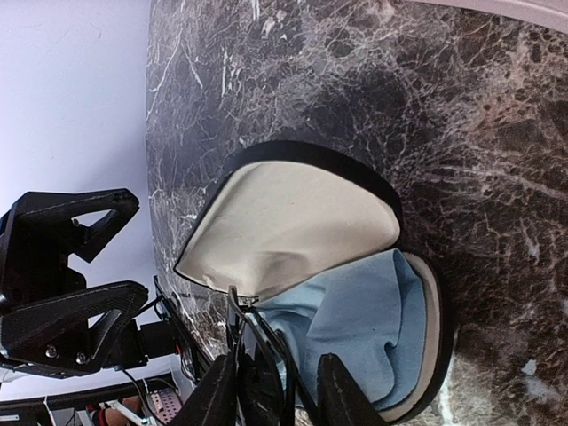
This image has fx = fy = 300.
**what is distance of the surface at (483,378) to the camera**
80mm

**what is distance of the surface at (197,358) to the camera**
414mm

**what is distance of the surface at (54,122) to the camera**
512mm

**what is distance of the surface at (62,391) to the camera**
542mm

**what is distance of the surface at (504,382) to the camera**
72mm

